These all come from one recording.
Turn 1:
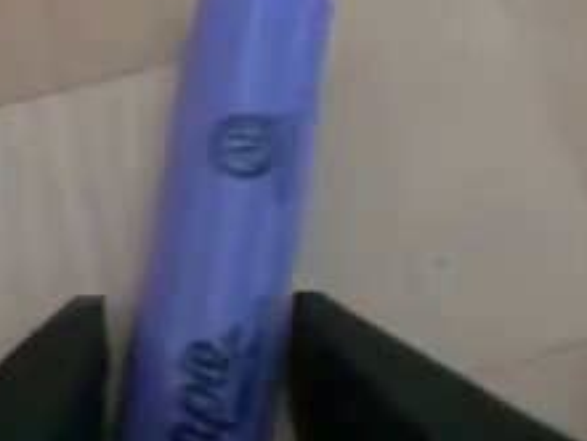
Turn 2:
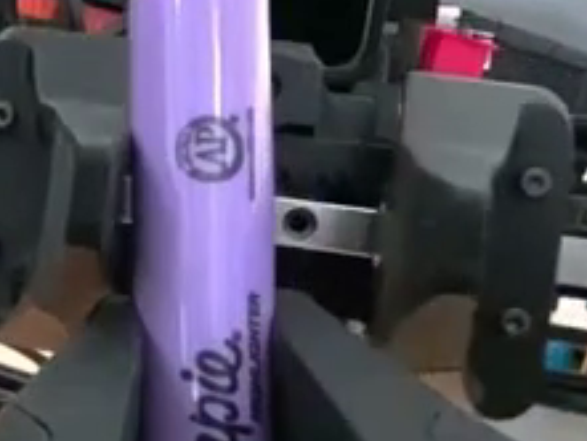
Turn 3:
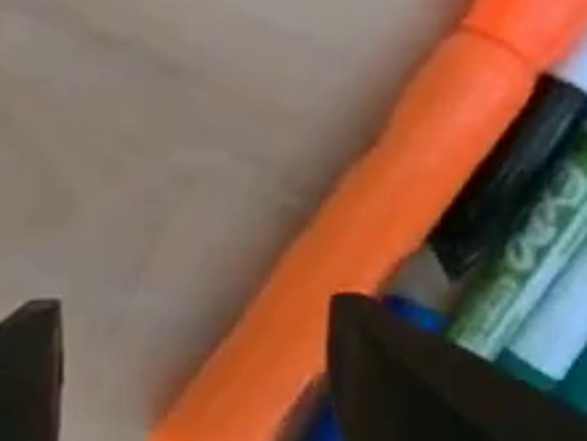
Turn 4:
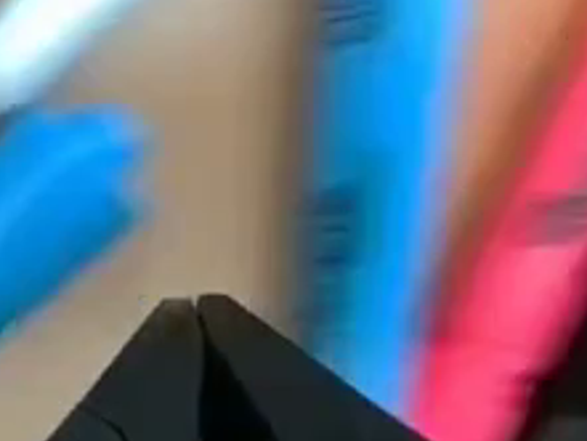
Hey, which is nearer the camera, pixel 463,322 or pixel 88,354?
Pixel 88,354
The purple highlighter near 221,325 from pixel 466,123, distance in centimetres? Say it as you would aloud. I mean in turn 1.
Five centimetres
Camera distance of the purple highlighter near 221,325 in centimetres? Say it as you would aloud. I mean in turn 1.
Nine centimetres
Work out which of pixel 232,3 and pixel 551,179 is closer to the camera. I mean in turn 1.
Pixel 232,3
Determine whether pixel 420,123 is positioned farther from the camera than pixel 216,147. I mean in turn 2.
Yes
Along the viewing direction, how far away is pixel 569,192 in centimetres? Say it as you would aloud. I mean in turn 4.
Sixteen centimetres
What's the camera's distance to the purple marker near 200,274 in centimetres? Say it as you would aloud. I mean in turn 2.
Ten centimetres
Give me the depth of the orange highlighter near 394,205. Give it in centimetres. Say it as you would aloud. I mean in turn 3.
Sixteen centimetres
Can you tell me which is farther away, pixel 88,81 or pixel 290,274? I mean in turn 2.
Pixel 290,274
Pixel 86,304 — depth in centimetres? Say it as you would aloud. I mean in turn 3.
Sixteen centimetres
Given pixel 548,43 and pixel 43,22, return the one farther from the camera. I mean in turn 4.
Pixel 548,43
